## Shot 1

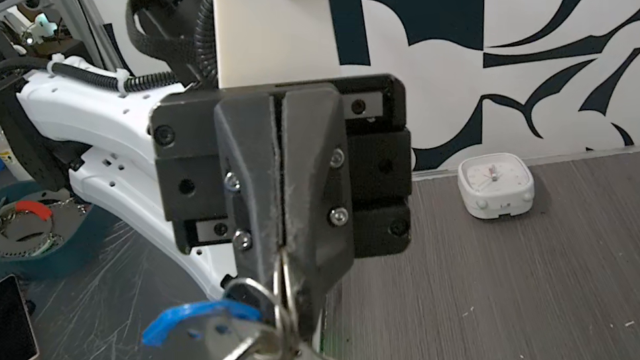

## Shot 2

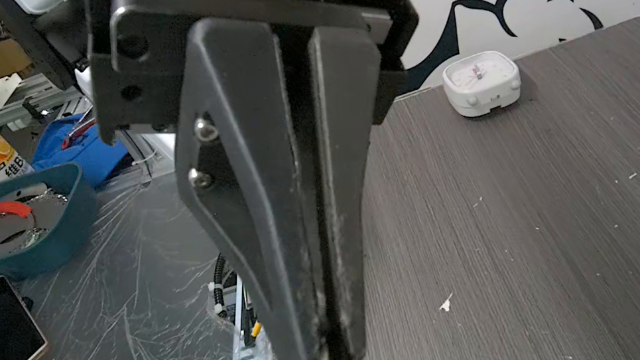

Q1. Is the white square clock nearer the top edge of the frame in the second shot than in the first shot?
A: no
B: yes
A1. B: yes

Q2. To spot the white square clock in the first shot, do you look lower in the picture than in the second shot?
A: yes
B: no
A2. A: yes

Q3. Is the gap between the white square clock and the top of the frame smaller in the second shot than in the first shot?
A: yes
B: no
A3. A: yes

